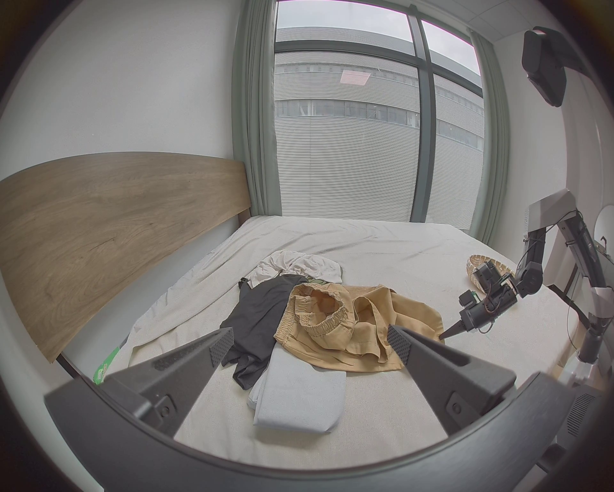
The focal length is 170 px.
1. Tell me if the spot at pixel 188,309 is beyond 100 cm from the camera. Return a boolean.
False
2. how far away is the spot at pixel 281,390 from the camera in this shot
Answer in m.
0.224 m, roughly.
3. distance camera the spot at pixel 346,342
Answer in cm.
About 31.3 cm.
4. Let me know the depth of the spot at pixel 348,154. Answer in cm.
I'd say 130.0 cm.
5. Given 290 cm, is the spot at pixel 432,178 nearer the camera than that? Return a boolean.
True
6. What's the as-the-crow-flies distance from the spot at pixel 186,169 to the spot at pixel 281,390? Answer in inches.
Roughly 33.9 in in a straight line.
